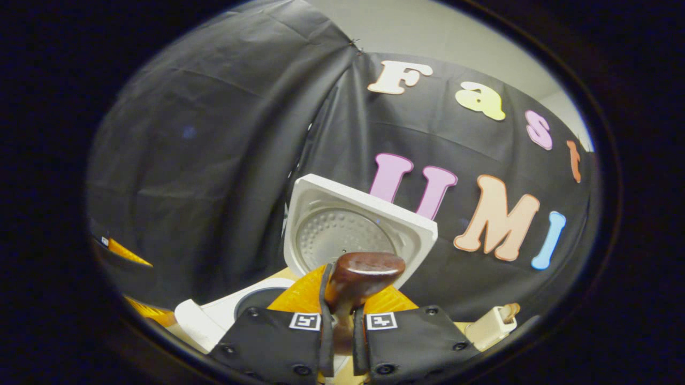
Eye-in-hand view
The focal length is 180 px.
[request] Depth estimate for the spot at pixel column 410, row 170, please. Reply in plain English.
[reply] In this image, the depth of the spot at pixel column 410, row 170 is roughly 56.9 centimeters.
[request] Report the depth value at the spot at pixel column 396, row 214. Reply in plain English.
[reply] Measured from the camera, the spot at pixel column 396, row 214 is 20.7 centimeters away.
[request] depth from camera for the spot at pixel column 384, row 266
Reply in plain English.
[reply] The spot at pixel column 384, row 266 lies at roughly 7.1 centimeters from the camera.
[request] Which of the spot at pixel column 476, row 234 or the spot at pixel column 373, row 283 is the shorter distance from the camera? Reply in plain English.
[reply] Between the spot at pixel column 373, row 283 and the spot at pixel column 476, row 234, the nearer to the camera turns out to be the spot at pixel column 373, row 283.
